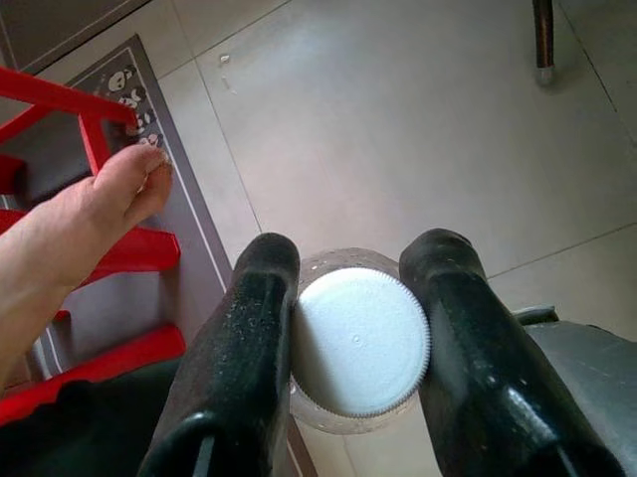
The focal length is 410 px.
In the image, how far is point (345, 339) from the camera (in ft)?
0.242

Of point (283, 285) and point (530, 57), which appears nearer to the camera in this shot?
point (283, 285)

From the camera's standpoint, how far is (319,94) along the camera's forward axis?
70.0 cm

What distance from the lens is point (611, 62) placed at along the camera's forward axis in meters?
0.579

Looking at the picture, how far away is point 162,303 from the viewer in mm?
786

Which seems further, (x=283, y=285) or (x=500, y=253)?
(x=500, y=253)

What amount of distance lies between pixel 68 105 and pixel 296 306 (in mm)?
748

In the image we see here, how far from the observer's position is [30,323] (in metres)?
0.249

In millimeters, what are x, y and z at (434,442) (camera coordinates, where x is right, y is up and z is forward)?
(21, -38, 74)

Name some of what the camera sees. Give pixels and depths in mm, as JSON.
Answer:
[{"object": "red stool", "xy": [89, 118], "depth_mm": 705}, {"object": "white-capped bottle", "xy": [358, 343], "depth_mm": 73}]

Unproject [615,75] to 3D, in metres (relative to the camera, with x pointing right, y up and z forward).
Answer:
(0.420, 0.232, 0.577)

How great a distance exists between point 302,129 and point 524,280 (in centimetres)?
43.1

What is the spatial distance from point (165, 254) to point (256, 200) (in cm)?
19.6

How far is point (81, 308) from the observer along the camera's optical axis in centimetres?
83.9

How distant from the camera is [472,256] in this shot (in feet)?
0.278

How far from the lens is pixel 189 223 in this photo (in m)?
0.772

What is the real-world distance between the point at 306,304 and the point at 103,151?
0.765 metres

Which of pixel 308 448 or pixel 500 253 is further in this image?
pixel 308 448
